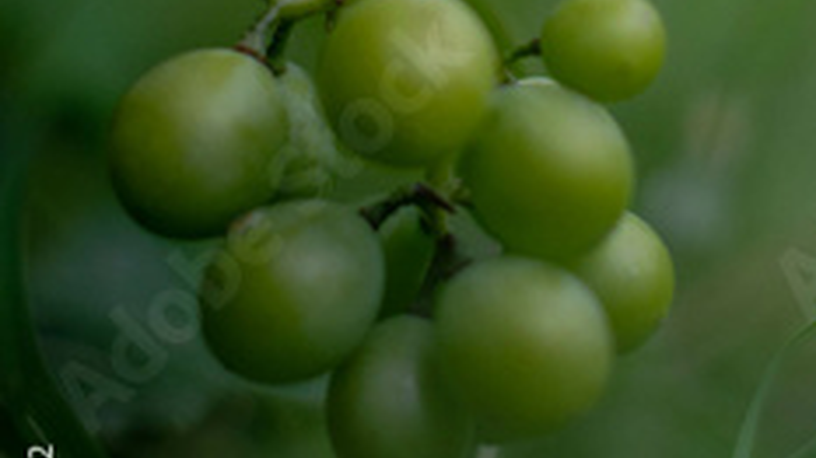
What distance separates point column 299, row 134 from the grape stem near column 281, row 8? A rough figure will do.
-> 12 mm
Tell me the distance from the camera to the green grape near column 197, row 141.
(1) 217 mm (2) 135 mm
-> (1)
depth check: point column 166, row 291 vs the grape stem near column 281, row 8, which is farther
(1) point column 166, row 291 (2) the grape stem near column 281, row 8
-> (1)
